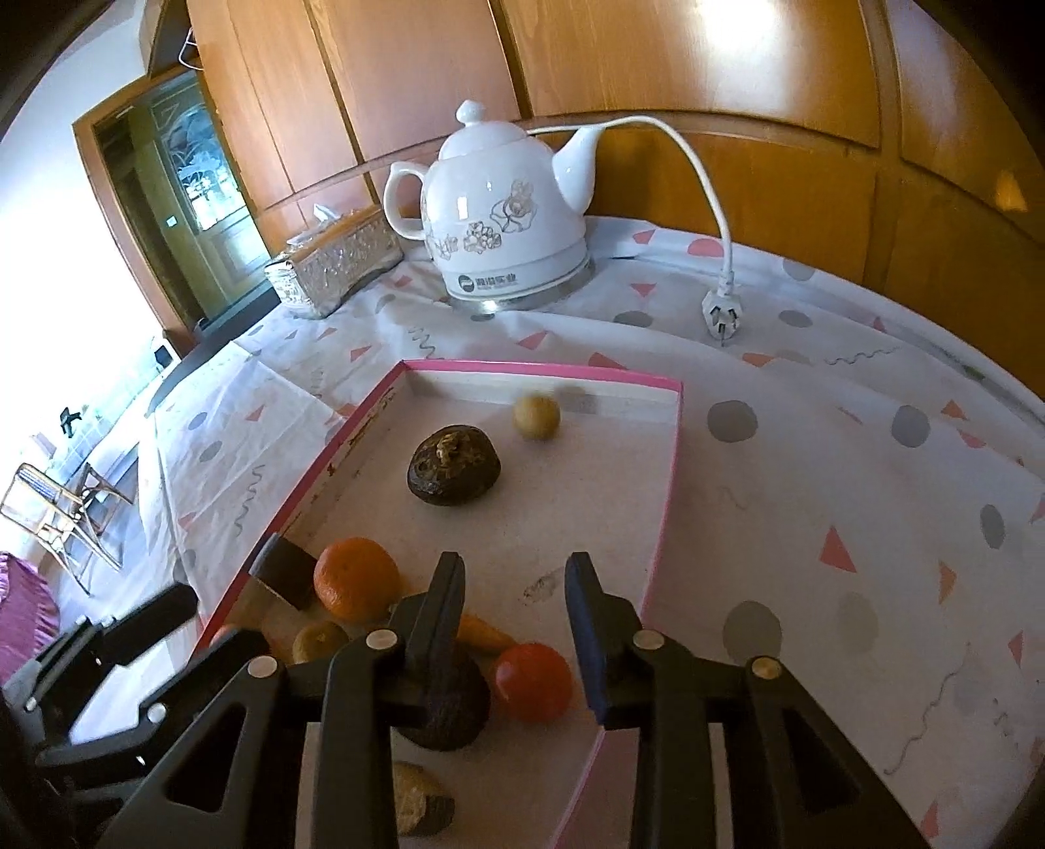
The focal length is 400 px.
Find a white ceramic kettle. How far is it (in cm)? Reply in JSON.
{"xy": [502, 202], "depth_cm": 27.3}
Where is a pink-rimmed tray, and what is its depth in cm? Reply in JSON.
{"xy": [593, 488], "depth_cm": 19.7}
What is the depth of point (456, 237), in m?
0.300
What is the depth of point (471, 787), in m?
0.114
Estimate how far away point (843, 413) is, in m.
0.178
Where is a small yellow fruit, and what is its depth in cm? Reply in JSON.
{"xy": [535, 414], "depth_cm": 21.8}
